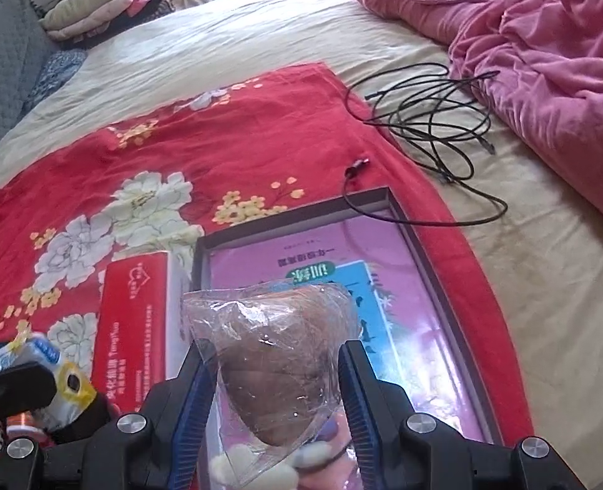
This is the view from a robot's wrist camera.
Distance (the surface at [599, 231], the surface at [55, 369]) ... 0.51 meters.
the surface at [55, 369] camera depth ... 0.13 meters.
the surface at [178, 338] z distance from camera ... 0.31 meters.
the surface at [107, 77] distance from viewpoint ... 1.07 meters.
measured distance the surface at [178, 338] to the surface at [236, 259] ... 0.14 meters.
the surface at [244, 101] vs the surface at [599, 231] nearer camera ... The surface at [599, 231].
